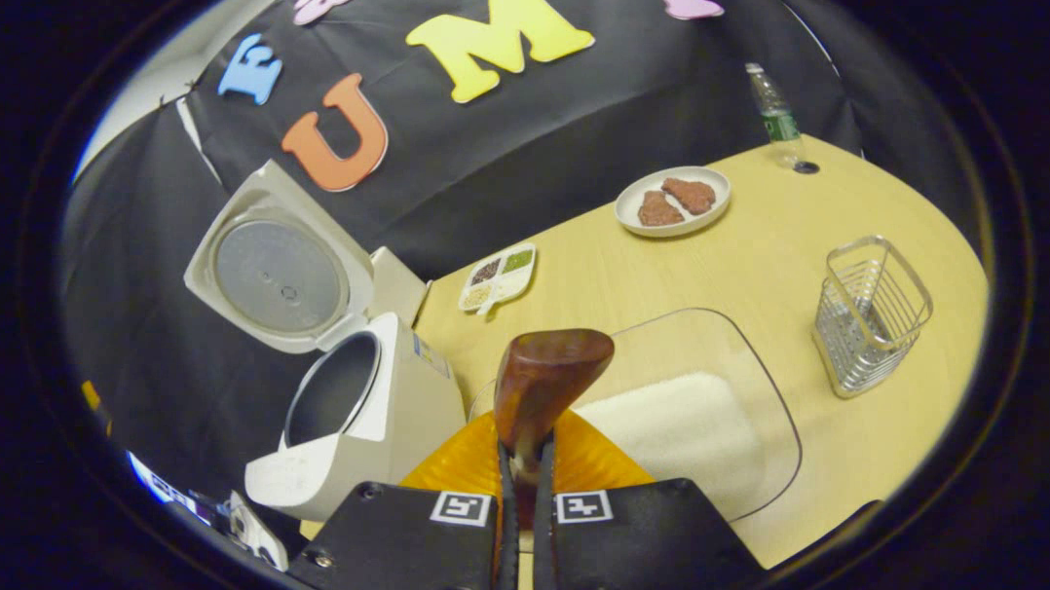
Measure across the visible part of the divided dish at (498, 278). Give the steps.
Physical size: about 17.0 cm
Opposite edges: (457, 301), (536, 259)
Size in pixels = sqrt((536 - 457)^2 + (301 - 259)^2) = 89 px
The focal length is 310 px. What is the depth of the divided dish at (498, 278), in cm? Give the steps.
Distance from the camera = focal length * physical size / size in pixels = 310 * 17.0 / 89 = 59.2 cm
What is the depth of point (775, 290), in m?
0.25
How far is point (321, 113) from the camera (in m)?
0.56
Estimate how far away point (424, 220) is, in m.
0.72
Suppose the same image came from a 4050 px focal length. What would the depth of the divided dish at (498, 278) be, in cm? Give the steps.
Distance from the camera = focal length * physical size / size in pixels = 4050 * 17.0 / 89 = 773.6 cm
